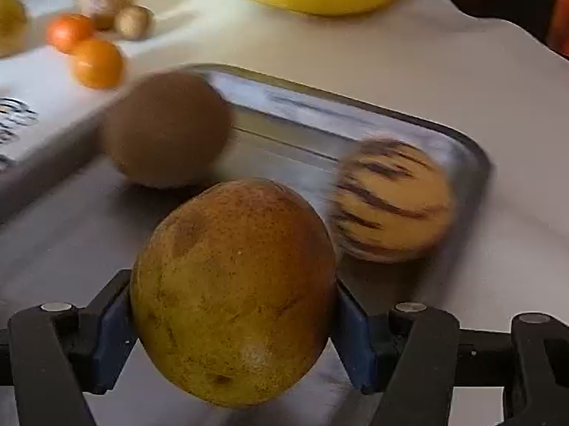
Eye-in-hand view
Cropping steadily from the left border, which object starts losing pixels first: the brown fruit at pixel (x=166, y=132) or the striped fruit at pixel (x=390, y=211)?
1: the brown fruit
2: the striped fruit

1

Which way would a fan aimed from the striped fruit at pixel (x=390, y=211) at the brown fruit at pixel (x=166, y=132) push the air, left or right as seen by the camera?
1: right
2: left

2

